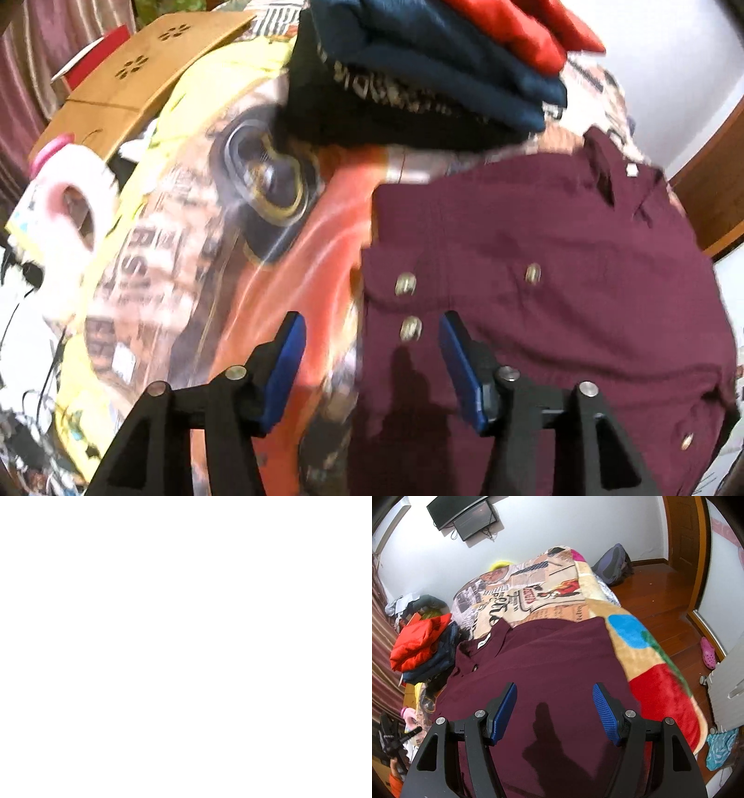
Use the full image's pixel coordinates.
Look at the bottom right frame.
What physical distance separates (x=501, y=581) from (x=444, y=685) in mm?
569

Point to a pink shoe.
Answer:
[707,653]

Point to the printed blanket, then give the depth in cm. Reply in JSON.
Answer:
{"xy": [534, 595], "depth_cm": 50.1}

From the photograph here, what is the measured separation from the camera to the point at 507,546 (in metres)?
1.07

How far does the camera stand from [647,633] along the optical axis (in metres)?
0.25

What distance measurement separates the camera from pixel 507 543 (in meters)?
1.04

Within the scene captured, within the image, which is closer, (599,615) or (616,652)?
(616,652)

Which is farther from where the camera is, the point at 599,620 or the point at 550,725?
the point at 599,620

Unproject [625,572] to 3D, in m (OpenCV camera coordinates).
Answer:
(0.723, -0.787, 1.158)

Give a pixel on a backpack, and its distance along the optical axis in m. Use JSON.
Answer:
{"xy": [614, 565], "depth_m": 1.068}

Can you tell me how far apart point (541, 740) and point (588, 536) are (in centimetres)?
160.1

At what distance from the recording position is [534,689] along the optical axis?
188 millimetres

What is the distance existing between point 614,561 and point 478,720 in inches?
56.43

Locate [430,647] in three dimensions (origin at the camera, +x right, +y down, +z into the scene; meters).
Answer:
(-0.375, -0.007, 0.316)

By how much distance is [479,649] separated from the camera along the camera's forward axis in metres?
0.35

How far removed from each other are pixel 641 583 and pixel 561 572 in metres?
1.02

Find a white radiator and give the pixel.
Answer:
(727, 689)

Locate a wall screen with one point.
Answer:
(465,514)

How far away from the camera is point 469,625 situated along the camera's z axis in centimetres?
53.1

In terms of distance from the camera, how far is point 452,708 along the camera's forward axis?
0.23 meters

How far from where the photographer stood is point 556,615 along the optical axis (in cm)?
30.2

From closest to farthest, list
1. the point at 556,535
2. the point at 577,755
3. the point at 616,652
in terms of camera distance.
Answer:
the point at 577,755 < the point at 616,652 < the point at 556,535
